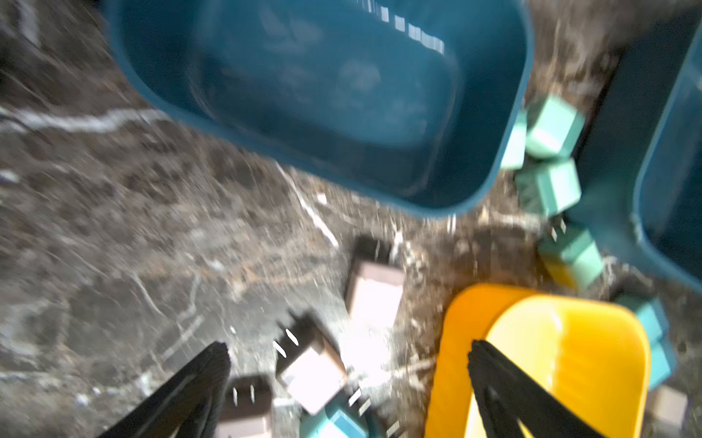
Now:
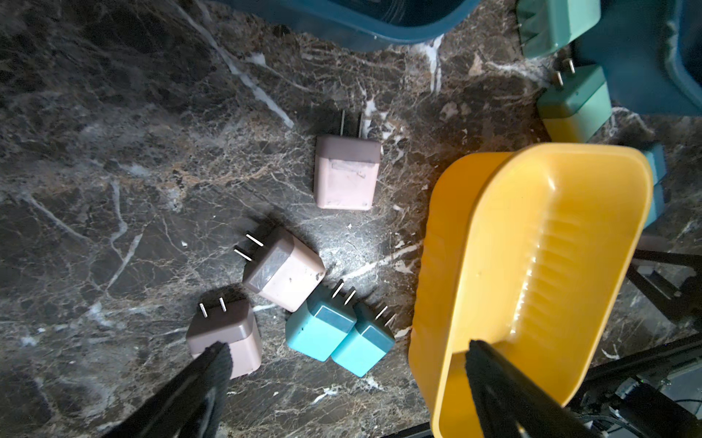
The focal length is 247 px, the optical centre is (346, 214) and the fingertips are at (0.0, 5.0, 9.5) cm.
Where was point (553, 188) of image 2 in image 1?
[559, 328]
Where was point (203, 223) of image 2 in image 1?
[252, 314]
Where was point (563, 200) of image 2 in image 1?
[569, 342]
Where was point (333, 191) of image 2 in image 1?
[363, 304]
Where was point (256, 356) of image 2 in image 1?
out of view
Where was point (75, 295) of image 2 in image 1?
[134, 361]
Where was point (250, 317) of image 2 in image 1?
[271, 410]
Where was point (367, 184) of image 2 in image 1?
[392, 302]
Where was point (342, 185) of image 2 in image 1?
[371, 300]
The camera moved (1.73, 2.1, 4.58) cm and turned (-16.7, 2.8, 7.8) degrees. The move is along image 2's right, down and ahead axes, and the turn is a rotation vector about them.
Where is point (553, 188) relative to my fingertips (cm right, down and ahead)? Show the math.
Match in image 1: (559, 328)
Lens distortion: small, but non-square pixels can throw off triangulation
Estimated depth ≈ 23.5 cm
Right of the camera ≈ 19.8 cm
Down from the camera ≈ -2.3 cm
Offset = (right, down, depth) − fingertips = (19.8, -2.3, 23.5) − (0.0, 5.0, 9.5) = (19.8, -7.3, 14.0) cm
Would the fingertips close on that exact spot? no
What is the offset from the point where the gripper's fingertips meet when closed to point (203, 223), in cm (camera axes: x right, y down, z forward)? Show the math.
Match in image 1: (252, 314)
Lens distortion: small
Corrected for the turn = (252, 314) rotated by (16.7, -2.8, -7.8) degrees = (255, 250)
Shift in x = 255 − 203 = 52 px
Pixels from centre = 255 − 346 = -91 px
Depth = (focal length × move right − pixels from centre × move ahead) ÷ shift = (247 × 1.73 − (-91) × 4.58) ÷ 52 = (427.31 − (-416.78)) ÷ 52 = 844.09 ÷ 52 = 16.2 cm
Right of the camera = (x − centre x) × depth ÷ focal length = (203 − 346) × 16.2 ÷ 247 = -9.4 cm
Down from the camera = (y − centre y) × depth ÷ focal length = (223 − 214) × 16.2 ÷ 247 = 0.6 cm
Offset = (right, down, depth) − fingertips = (-9.4, 0.6, 16.2) − (0.0, 5.0, 9.5) = (-9.4, -4.4, 6.7) cm
Would the fingertips close on that exact spot? no
